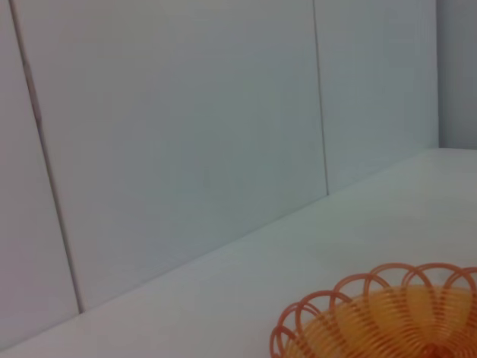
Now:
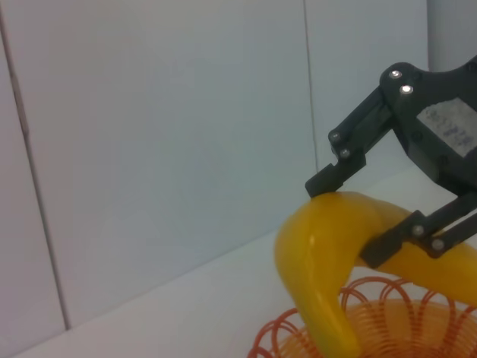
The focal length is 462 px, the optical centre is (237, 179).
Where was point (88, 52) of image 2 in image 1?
[99, 38]
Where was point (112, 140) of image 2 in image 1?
[123, 128]
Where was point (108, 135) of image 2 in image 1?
[119, 122]
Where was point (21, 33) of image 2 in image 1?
[33, 20]
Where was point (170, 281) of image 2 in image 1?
[180, 267]
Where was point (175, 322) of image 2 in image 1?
[187, 307]
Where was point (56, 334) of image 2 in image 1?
[69, 317]
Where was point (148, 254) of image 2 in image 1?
[159, 240]
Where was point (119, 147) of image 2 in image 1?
[130, 134]
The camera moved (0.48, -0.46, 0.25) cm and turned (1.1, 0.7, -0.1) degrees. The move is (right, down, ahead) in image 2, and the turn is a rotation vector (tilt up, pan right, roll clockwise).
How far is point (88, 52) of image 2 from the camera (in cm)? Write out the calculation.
In image 1: (99, 38)
Lens distortion: small
Without the rotation = (99, 38) rotated by (-1.1, -0.7, 0.1) degrees = (94, 47)
Disparity in x = 94 - 88 = 6 px, too small to triangulate
Depth ~ 44.1 cm
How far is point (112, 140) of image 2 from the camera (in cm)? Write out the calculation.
In image 1: (123, 128)
Lens distortion: small
Without the rotation = (123, 128) rotated by (-1.1, -0.7, 0.1) degrees = (117, 137)
Disparity in x = 117 - 112 = 5 px, too small to triangulate
Depth ~ 46.8 cm
